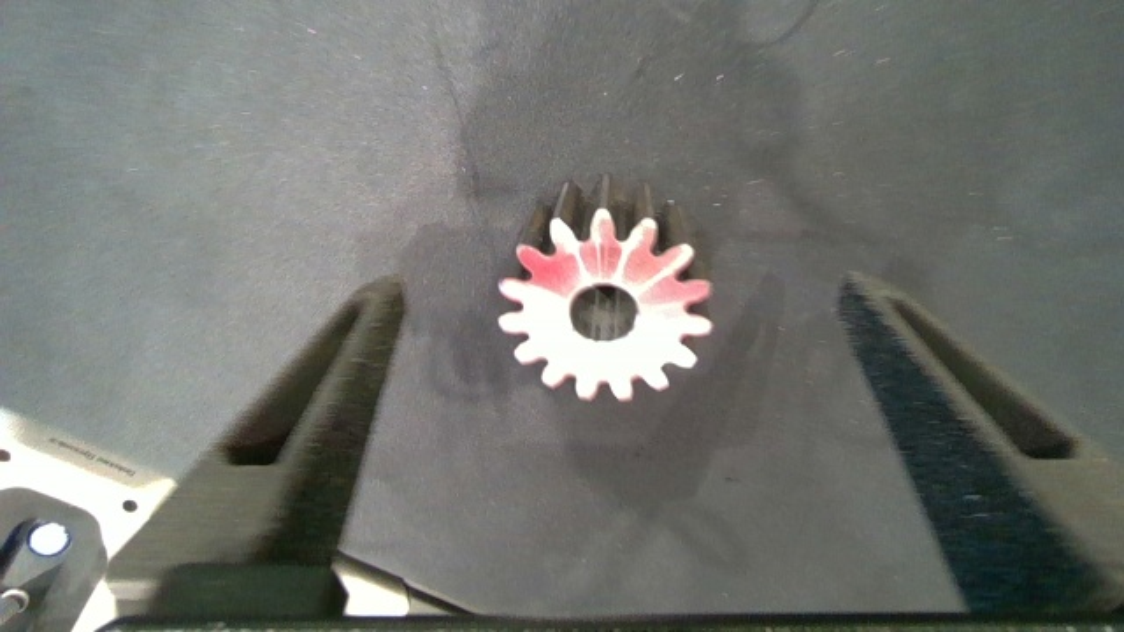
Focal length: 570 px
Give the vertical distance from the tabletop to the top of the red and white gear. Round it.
0.03 metres.

